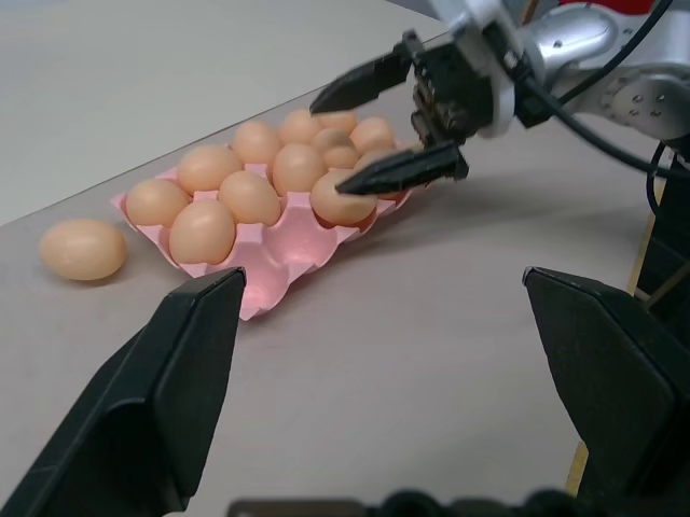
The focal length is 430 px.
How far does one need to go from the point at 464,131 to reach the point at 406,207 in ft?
0.341

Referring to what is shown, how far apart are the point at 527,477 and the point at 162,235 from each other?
24.8cm

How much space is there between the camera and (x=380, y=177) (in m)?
0.262

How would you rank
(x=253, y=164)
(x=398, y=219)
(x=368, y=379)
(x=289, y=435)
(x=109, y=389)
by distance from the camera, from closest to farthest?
(x=109, y=389) < (x=289, y=435) < (x=368, y=379) < (x=253, y=164) < (x=398, y=219)

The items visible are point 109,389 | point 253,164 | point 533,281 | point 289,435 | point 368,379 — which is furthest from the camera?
point 253,164

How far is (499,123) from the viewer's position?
0.262 metres

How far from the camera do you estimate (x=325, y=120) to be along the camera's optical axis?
0.375 metres

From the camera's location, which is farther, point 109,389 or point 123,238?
point 123,238

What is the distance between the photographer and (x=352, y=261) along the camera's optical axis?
12.30 inches

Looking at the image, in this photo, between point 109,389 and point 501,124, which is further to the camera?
point 501,124

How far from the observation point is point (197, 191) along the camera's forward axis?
289mm

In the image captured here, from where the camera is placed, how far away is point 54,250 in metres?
0.241

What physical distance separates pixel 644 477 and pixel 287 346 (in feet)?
0.679

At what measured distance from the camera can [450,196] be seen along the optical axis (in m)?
0.382

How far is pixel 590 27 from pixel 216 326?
29.0 centimetres

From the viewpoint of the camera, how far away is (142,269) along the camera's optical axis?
0.278 meters

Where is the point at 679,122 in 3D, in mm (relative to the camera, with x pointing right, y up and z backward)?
(214, 89, -268)

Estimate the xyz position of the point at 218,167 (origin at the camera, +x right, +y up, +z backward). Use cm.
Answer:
(-8.8, 6.5, -29.4)

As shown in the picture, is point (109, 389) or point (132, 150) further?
point (132, 150)

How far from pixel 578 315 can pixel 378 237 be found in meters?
0.255

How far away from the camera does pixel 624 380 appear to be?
0.068m

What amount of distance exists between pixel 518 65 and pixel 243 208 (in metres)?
0.184

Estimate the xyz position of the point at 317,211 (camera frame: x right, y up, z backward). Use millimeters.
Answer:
(-19, 34, -290)
